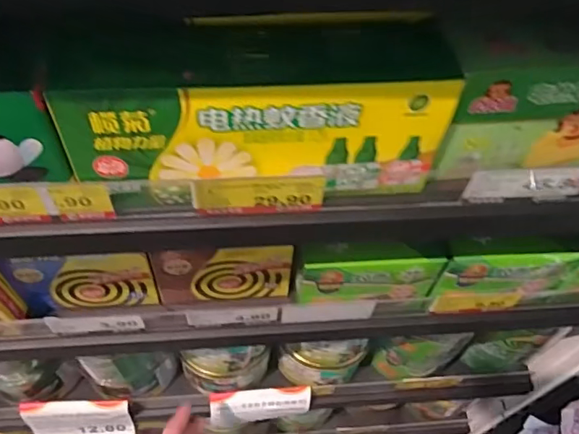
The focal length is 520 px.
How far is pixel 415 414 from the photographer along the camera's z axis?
3.420 feet

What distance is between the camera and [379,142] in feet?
1.162

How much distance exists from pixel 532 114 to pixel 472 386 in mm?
559

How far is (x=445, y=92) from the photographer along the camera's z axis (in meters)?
0.326

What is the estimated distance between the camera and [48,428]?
73.0 cm

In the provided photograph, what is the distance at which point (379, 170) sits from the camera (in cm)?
37.6

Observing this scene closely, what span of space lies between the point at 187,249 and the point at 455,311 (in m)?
0.297

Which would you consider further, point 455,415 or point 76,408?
point 455,415

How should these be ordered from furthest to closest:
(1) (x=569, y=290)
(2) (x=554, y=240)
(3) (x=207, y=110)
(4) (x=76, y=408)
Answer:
(4) (x=76, y=408), (1) (x=569, y=290), (2) (x=554, y=240), (3) (x=207, y=110)

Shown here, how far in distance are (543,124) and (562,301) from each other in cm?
29.3

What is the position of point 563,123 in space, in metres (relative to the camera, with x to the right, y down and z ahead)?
(0.196, -0.067, 0.382)

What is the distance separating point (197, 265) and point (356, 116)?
0.238 metres

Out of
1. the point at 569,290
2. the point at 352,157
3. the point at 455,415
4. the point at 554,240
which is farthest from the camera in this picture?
the point at 455,415

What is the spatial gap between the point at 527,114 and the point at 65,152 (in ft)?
1.012

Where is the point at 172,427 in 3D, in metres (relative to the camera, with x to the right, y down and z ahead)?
(-0.126, 0.227, 0.560)

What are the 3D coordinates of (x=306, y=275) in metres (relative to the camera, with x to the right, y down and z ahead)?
(0.015, 0.054, 0.480)

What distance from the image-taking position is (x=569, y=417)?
29.01 inches

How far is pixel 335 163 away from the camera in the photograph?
364 mm

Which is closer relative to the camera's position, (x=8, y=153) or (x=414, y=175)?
(x=8, y=153)

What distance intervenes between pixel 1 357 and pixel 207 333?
0.800 feet

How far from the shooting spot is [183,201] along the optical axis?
1.244ft

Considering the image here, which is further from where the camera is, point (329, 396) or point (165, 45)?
point (329, 396)

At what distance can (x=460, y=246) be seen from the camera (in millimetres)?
496
